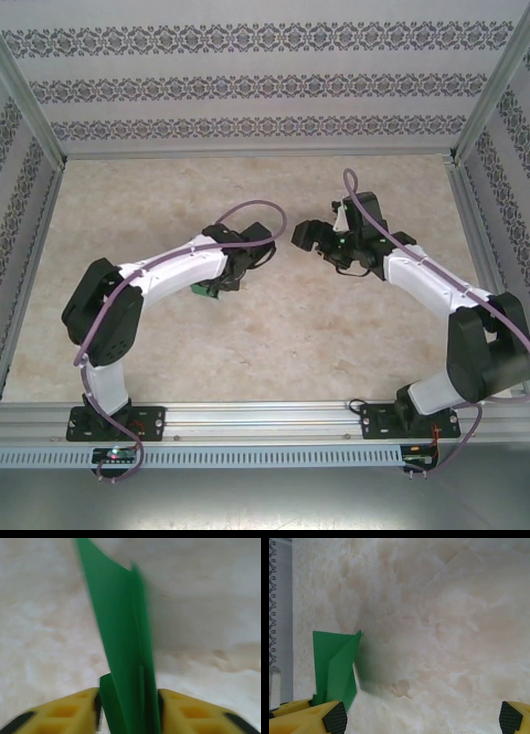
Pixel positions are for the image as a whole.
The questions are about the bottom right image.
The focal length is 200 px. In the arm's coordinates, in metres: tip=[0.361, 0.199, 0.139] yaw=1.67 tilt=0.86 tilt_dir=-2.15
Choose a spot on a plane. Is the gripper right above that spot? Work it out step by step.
Plane: at (333, 665)
Where the gripper would land: (511, 678)
Offset right in the picture ~ -0.200 m
Offset up in the picture ~ 0.006 m
Picture right, in the arm's axes = (cos(yaw), sin(yaw)) = (cos(1.67), sin(1.67)) = (-0.099, 0.995)
Picture up, in the arm's axes = (-sin(yaw), cos(yaw)) = (-0.995, -0.099)
Move = offset right * picture right + offset up * picture up = -0.200 * (-0.099, 0.995) + 0.006 * (-0.995, -0.099) = (0.014, -0.200) m
Target = tip + move = (0.361, 0.199) + (0.014, -0.200) = (0.375, -0.001) m
Length of the move = sqrt(0.014**2 + (-0.200)**2) = 0.200 m
Lined up (within 0.02 m)? 0.200 >= 0.02, so no
